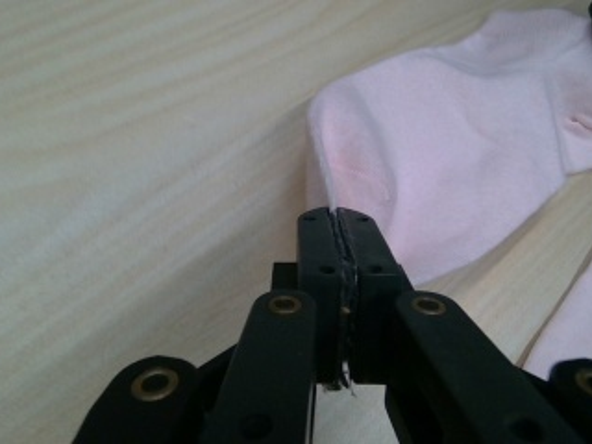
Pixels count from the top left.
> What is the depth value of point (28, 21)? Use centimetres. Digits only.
14.3
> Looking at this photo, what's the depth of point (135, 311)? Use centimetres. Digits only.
11.8
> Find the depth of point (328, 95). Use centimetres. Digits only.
14.0
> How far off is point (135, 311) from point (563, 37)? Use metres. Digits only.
0.204
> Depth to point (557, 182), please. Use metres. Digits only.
0.165
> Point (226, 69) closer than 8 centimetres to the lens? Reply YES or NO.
NO
